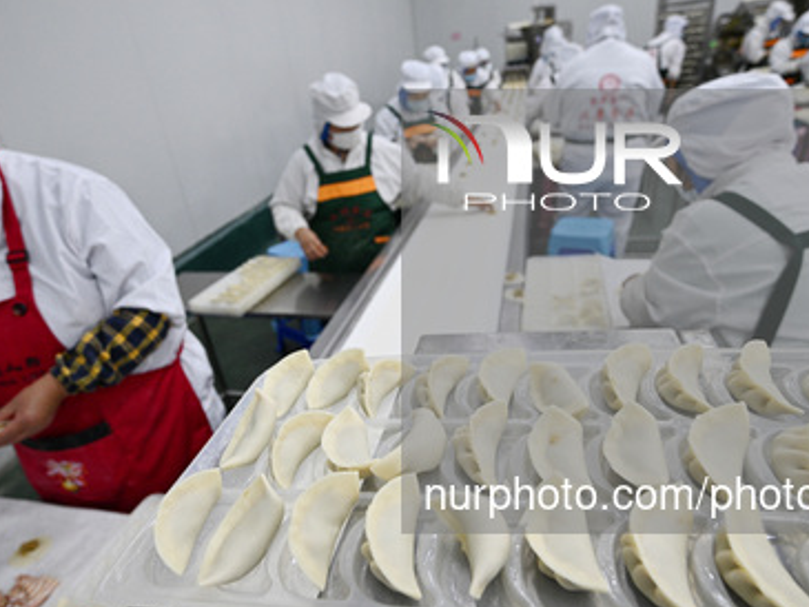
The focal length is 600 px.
<question>Calculate the distance from the worker in white coat at (x=12, y=291) to point (x=136, y=309).
A. 11.8 centimetres
B. 18.5 centimetres</question>
<answer>B</answer>
<question>State how much farther from the camera the red apron at (x=85, y=426) is than point (x=422, y=590).
A. 13.6 centimetres
B. 51.5 centimetres
C. 26.4 centimetres
D. 100.3 centimetres</question>
<answer>B</answer>
<question>Depth reading at the plaid sleeve at (x=111, y=351)?
A. 93.8 centimetres
B. 54.4 centimetres
C. 161.9 centimetres</question>
<answer>A</answer>
<question>Tell me the distance from the viewpoint to the worker in white coat at (x=12, y=291).
A. 45.8 centimetres
B. 93.2 centimetres</question>
<answer>B</answer>
